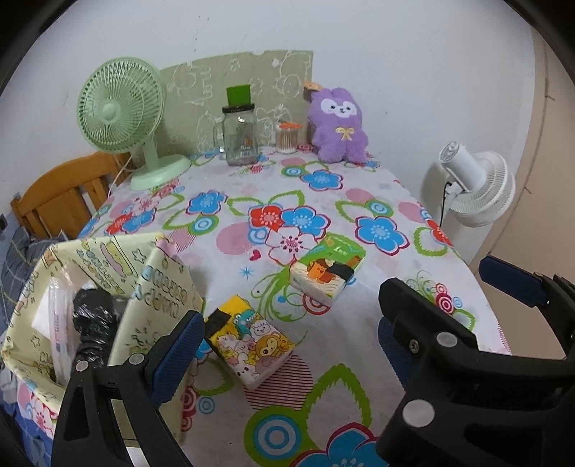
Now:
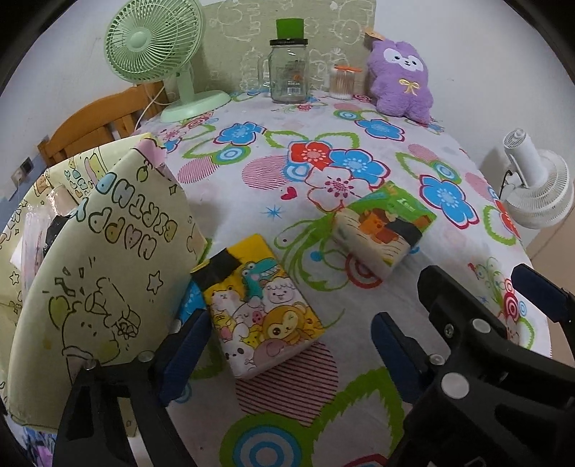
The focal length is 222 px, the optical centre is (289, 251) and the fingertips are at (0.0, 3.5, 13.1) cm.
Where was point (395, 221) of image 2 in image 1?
[332, 266]
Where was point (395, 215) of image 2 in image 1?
[332, 261]
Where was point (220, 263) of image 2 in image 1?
[216, 318]
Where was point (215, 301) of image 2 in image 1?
[221, 343]
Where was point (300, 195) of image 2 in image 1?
[263, 255]
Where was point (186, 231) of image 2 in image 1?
[191, 295]
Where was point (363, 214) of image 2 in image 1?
[309, 265]
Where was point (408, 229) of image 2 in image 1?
[343, 269]
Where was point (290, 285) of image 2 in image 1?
[266, 323]
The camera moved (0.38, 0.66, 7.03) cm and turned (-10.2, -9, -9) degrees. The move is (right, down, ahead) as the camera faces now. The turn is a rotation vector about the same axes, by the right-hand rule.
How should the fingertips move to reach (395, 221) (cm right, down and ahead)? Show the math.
In image 1: (332, 266)
Lens distortion: too large to triangulate
Estimated depth ≈ 14.4 cm
Right of the camera ≈ 7.5 cm
Down from the camera ≈ -2.1 cm
Offset = (right, down, depth) - fingertips = (7.5, -2.1, 14.4) - (0.0, 3.5, 13.1) = (7.5, -5.6, 1.3) cm
Between the fingers? no
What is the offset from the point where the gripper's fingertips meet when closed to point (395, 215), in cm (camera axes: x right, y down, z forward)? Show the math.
In image 1: (332, 261)
Lens distortion: too large to triangulate
Estimated depth ≈ 14.7 cm
Right of the camera ≈ 7.7 cm
Down from the camera ≈ -2.6 cm
Offset = (right, down, depth) - fingertips = (7.7, -2.6, 14.7) - (0.0, 3.5, 13.1) = (7.7, -6.1, 1.6) cm
Between the fingers? no
